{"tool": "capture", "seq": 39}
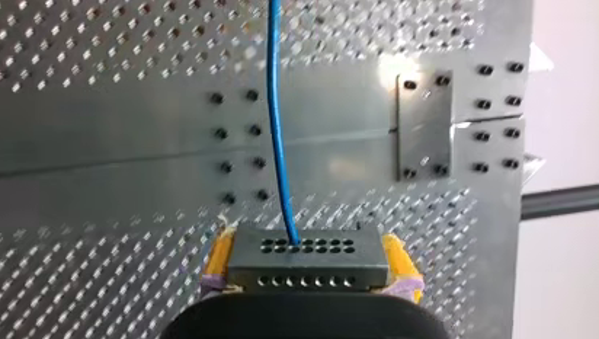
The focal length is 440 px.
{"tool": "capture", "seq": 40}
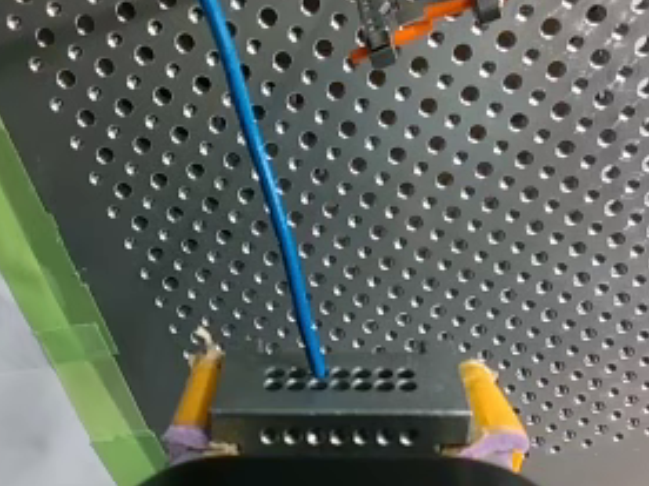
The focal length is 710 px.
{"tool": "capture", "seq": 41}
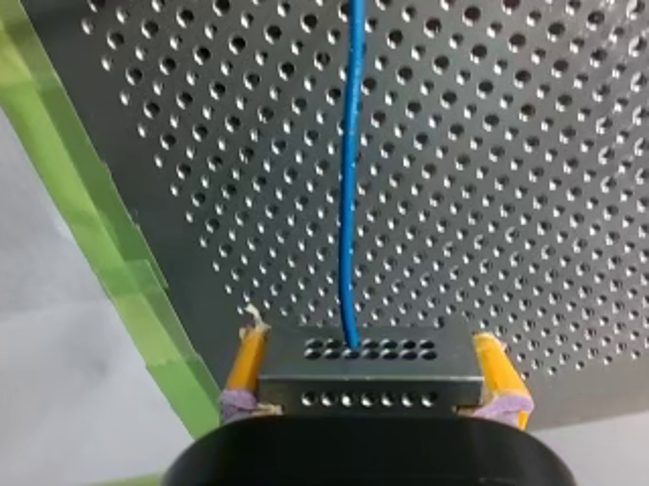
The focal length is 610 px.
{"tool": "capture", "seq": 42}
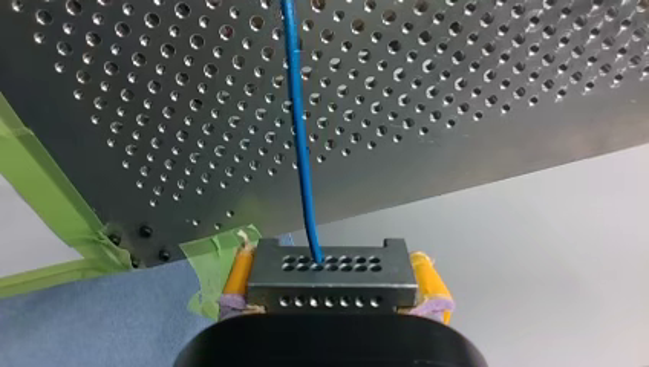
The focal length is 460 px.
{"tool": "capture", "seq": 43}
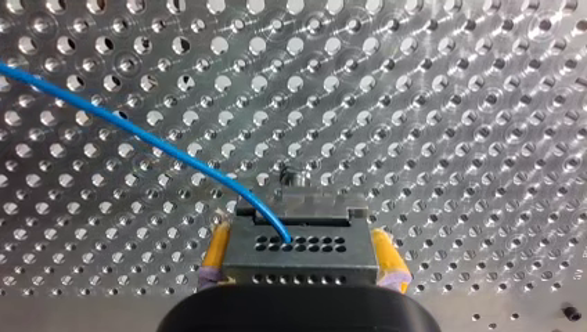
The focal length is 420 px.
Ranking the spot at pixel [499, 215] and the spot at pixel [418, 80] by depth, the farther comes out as the spot at pixel [499, 215].
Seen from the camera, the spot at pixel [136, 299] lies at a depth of 30.2cm.
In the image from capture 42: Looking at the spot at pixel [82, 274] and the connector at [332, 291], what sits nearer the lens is the connector at [332, 291].
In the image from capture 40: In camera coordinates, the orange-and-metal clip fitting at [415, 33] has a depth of 16.8cm.
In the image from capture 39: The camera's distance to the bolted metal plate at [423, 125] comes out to 40.2cm.
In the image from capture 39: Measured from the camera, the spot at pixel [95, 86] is 36.6cm away.
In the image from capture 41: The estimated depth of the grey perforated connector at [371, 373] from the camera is 10.8cm.
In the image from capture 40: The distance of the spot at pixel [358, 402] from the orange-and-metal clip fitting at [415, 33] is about 9.5cm.
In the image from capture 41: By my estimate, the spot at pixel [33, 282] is 43.3cm from the camera.
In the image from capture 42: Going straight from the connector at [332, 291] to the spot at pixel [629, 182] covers 38.7cm.
